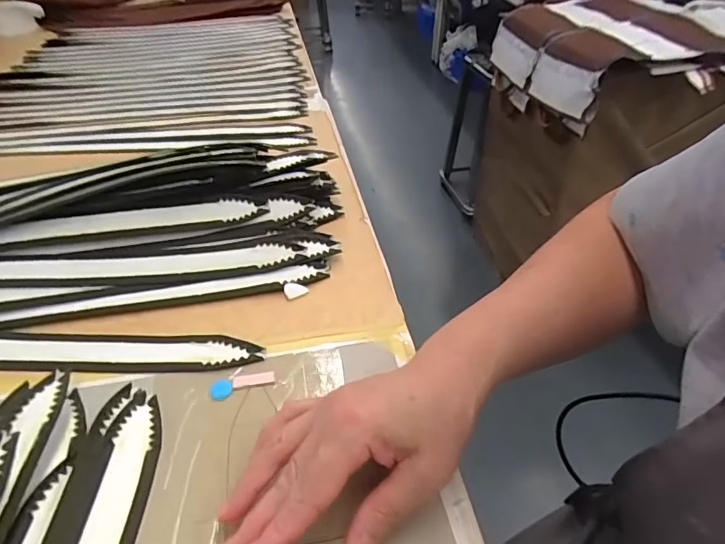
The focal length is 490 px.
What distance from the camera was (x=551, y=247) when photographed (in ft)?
1.22

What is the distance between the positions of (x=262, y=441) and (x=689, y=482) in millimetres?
225

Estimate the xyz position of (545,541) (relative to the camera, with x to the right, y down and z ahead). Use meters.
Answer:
(0.163, 0.241, 0.437)

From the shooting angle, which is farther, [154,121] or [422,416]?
[154,121]

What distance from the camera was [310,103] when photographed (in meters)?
0.81

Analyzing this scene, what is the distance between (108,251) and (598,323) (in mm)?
415

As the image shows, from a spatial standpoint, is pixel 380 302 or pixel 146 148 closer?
pixel 380 302

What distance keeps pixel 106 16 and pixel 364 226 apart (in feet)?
4.36

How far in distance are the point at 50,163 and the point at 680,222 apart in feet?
2.44

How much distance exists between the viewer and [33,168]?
0.68 m

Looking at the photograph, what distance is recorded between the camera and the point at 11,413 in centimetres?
31.1

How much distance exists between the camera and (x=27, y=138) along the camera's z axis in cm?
72.3

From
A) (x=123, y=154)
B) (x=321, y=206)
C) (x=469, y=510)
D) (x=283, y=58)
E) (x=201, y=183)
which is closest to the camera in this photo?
(x=469, y=510)

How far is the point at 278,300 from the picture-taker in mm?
423

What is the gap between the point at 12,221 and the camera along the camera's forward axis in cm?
44.5

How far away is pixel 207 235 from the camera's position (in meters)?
0.47

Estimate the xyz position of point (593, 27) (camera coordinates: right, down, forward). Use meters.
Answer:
(0.538, -0.570, 1.143)

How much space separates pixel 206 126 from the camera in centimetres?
72.8

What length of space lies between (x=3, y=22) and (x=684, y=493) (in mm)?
1628

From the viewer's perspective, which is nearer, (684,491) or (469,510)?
(684,491)

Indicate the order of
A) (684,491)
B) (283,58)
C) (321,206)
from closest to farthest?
(684,491)
(321,206)
(283,58)

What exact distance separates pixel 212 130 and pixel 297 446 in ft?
1.88

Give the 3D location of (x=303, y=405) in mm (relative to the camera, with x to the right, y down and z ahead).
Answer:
(-37, 84, 308)
